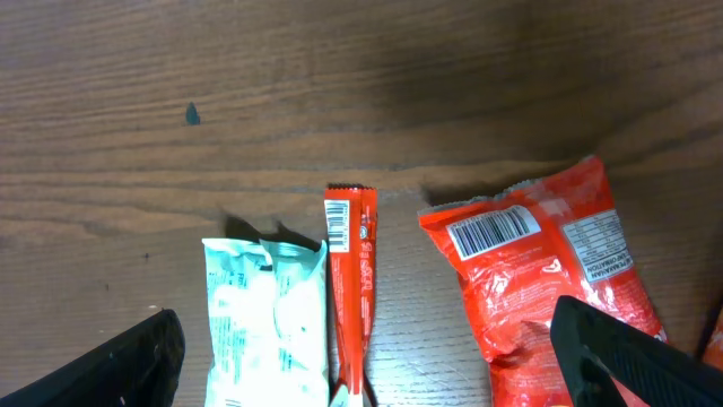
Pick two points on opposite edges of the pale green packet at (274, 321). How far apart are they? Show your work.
Actual span ≈ 6.9 cm
Edge pixels: (210, 323), (324, 321)
Span in the image = √((324 − 210)² + (323 − 321)²) = 114 px
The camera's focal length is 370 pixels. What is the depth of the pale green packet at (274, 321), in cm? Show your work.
Depth = focal length × actual span / span in the image = 370 × 6.9 / 114 = 22.4 cm
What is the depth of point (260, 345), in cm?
21.7
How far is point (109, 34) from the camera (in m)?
0.267
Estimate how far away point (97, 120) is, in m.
0.266
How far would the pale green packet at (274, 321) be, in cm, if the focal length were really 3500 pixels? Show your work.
Depth = focal length × actual span / span in the image = 3500 × 6.9 / 114 = 211.8 cm
